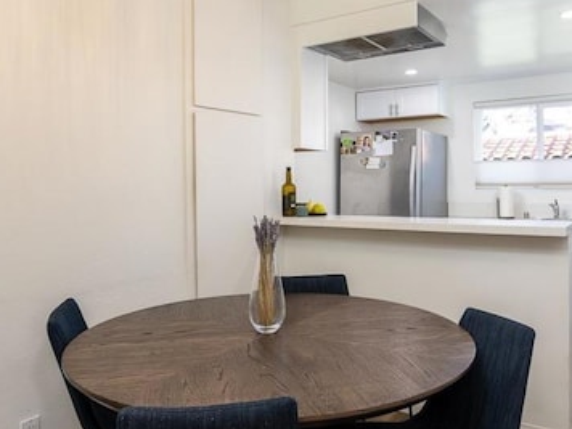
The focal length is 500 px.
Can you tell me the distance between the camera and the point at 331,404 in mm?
1096

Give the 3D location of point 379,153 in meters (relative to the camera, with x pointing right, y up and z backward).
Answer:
(0.85, 0.55, -4.40)

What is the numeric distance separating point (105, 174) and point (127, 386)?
123 centimetres

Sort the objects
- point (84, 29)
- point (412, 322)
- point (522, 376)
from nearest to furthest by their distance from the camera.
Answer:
point (522, 376) → point (412, 322) → point (84, 29)

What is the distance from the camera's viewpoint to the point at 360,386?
1185 mm

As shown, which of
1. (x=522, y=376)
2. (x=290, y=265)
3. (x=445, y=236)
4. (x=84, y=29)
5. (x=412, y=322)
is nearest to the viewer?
(x=522, y=376)

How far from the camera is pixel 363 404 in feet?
3.59

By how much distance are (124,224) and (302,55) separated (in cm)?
166

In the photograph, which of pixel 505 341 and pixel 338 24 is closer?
pixel 505 341

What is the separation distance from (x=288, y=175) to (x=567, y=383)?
191cm

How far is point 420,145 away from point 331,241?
1705mm

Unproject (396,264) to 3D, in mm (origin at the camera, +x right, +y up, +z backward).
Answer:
(625, -279, -2796)

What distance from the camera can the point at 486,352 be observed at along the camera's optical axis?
155cm

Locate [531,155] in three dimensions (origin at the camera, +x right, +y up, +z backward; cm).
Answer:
(236, 57, -465)

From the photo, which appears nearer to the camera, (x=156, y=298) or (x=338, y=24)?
(x=156, y=298)

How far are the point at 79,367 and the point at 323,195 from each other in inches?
133

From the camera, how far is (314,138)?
11.0ft

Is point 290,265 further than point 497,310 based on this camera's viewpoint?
Yes

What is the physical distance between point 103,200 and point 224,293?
860 mm

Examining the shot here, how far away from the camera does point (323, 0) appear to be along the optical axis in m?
3.09

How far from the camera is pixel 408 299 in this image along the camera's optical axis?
2.75 metres

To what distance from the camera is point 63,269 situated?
208 centimetres

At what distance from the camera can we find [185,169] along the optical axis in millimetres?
2577
